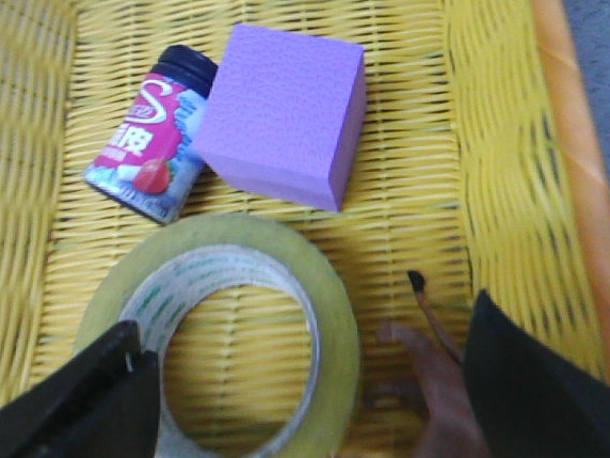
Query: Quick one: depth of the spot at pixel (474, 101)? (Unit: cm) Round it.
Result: 25 centimeters
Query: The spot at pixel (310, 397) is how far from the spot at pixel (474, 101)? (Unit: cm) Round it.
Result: 15 centimeters
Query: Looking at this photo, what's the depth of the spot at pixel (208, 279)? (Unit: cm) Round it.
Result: 24 centimeters
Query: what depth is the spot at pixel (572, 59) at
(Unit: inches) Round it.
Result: 8 inches
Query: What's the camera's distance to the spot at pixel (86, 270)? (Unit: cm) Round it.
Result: 28 centimeters
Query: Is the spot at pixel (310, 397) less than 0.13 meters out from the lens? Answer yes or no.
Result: no
